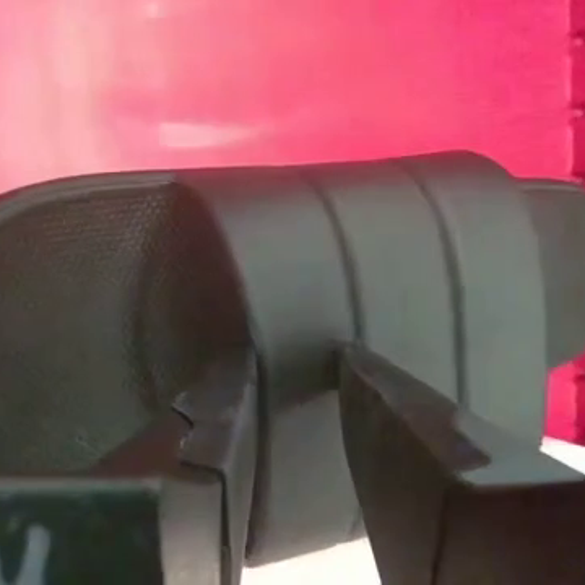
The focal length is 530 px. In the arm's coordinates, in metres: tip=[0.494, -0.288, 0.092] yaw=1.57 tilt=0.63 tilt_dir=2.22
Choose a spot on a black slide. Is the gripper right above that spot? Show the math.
Black slide: at (212, 293)
Going straight down, the gripper lands at: (295, 381)
Gap right in the image: about -0.012 m
Gap up in the image: about 0.018 m
Image right, in the arm's axes = (cos(yaw), sin(yaw)) = (cos(1.57), sin(1.57)) = (0.001, 1.000)
Image up, in the arm's axes = (-sin(yaw), cos(yaw)) = (-1.000, 0.001)
Move = gap right * image right + gap up * image up = -0.012 * (0.001, 1.000) + 0.018 * (-1.000, 0.001) = (-0.018, -0.012) m
New position = tip + move = (0.494, -0.288) + (-0.018, -0.012) = (0.476, -0.300) m
Length of the move = sqrt((-0.018)^2 + (-0.012)^2) = 0.022 m
Lined up (within 0.02 m)? 0.022 >= 0.02, so no
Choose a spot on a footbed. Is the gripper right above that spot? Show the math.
Footbed: at (51, 325)
Going straight down, the gripper lands at: (295, 381)
Gap right in the image: about -0.040 m
Gap up in the image: about 0.010 m
Image right, in the arm's axes = (cos(yaw), sin(yaw)) = (cos(1.57), sin(1.57)) = (0.001, 1.000)
Image up, in the arm's axes = (-sin(yaw), cos(yaw)) = (-1.000, 0.001)
Move = gap right * image right + gap up * image up = -0.040 * (0.001, 1.000) + 0.010 * (-1.000, 0.001) = (-0.010, -0.040) m
New position = tip + move = (0.494, -0.288) + (-0.010, -0.040) = (0.484, -0.328) m
Length of the move = sqrt((-0.010)^2 + (-0.040)^2) = 0.041 m
Lined up (within 0.02 m)? 0.041 >= 0.02, so no
